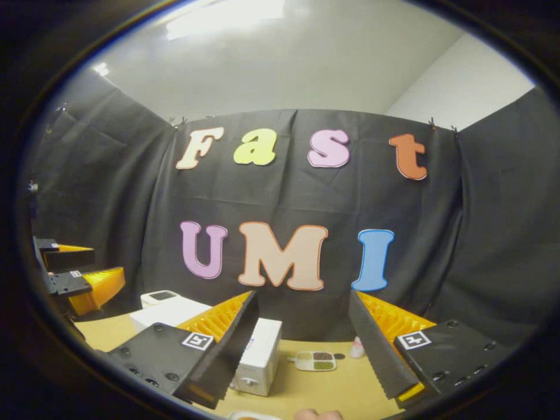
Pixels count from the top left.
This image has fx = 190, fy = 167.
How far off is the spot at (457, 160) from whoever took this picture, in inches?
23.6in

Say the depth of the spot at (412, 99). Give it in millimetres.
1162mm

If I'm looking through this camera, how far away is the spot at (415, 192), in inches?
25.5in

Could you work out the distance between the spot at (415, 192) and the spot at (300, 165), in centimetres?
53.4cm

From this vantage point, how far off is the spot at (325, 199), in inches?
29.1in

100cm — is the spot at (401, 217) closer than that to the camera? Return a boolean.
true

